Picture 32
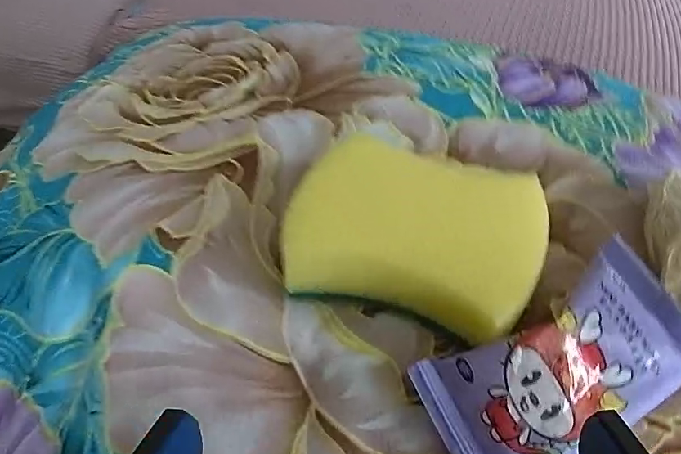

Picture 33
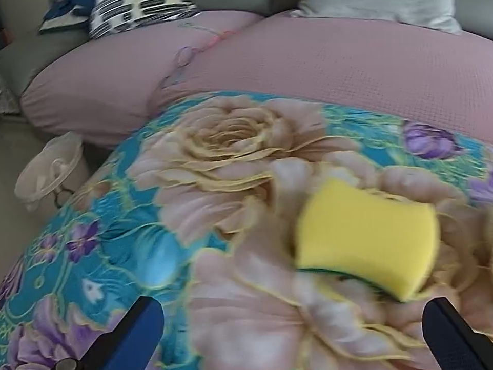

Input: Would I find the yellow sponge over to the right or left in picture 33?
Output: Right.
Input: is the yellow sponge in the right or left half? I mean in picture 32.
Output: Right.
